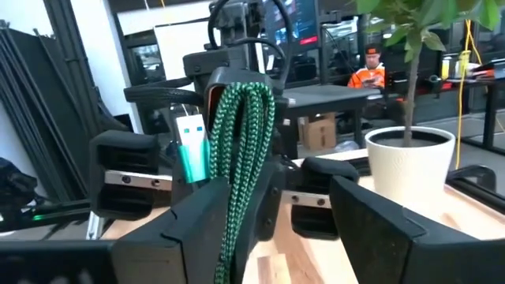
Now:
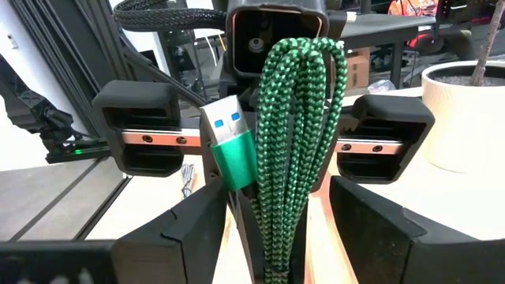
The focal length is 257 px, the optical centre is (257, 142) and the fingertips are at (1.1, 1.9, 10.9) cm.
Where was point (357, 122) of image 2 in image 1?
[303, 178]
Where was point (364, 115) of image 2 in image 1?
[308, 174]
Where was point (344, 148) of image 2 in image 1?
[293, 200]
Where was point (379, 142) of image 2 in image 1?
[321, 196]
